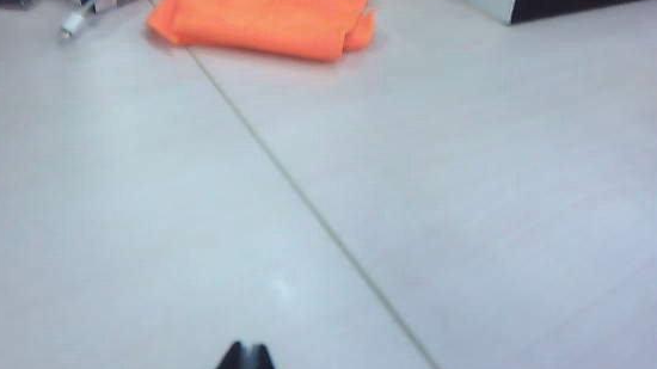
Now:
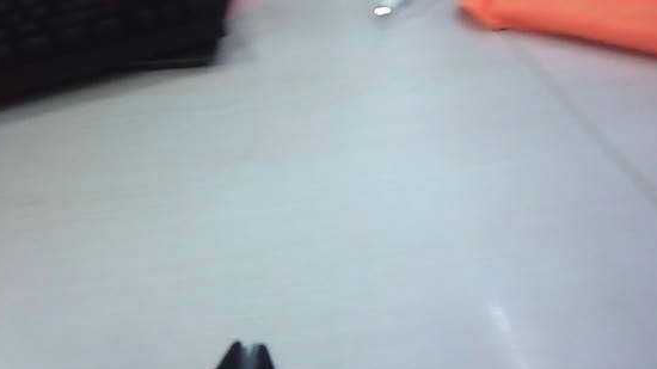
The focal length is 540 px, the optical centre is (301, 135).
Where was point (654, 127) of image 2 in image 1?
[306, 123]
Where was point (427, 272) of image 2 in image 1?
[92, 306]
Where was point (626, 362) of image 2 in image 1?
[264, 341]
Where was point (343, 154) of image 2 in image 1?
[12, 198]
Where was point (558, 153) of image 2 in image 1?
[227, 160]
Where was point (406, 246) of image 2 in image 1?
[74, 283]
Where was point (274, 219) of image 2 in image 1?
out of view
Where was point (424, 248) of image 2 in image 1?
[92, 281]
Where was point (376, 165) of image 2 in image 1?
[49, 203]
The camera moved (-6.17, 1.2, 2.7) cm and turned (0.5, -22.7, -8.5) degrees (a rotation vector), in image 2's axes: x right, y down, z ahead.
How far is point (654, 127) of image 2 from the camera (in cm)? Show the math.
Match in image 1: (306, 123)
Lens distortion: small
Corrected for the turn = (306, 123) rotated by (-0.5, 22.7, 8.5) degrees = (533, 145)
Shift in x = 533 - 654 = -121 px
Pixels from centre = 533 - 301 = 232 px
Depth = (focal length × move right - pixels from centre × move ahead) / shift = (540 × (-6.17) - 232 × 2.7) / (-121) = (-3331.8 - 626.4) / (-121) = -3958.2 / (-121) = 32.7 cm
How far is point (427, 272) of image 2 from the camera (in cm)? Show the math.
Match in image 1: (92, 306)
Lens distortion: small
Corrected for the turn = (92, 306) rotated by (-0.5, 22.7, 8.5) degrees = (293, 283)
Shift in x = 293 - 427 = -134 px
Pixels from centre = 293 - 301 = -8 px
Depth = (focal length × move right - pixels from centre × move ahead) / shift = (540 × (-6.17) - (-8) × 2.7) / (-134) = (-3331.8 - (-21.6)) / (-134) = -3310.2 / (-134) = 24.7 cm
